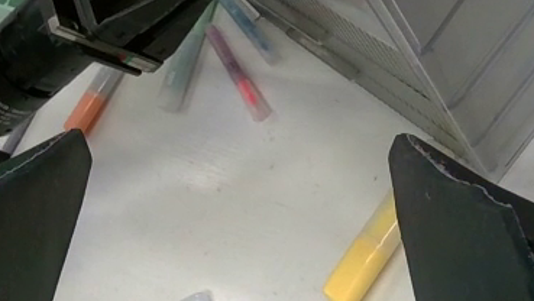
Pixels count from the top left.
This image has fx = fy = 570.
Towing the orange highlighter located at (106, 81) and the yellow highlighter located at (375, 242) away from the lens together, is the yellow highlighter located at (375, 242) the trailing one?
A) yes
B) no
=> A
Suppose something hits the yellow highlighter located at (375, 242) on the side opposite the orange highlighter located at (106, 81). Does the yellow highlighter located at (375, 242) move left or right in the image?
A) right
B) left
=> B
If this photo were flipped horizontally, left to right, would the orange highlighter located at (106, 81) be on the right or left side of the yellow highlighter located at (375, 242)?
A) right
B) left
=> A
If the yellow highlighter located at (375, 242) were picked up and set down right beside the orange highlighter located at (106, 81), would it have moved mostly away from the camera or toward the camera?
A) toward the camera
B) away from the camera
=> B
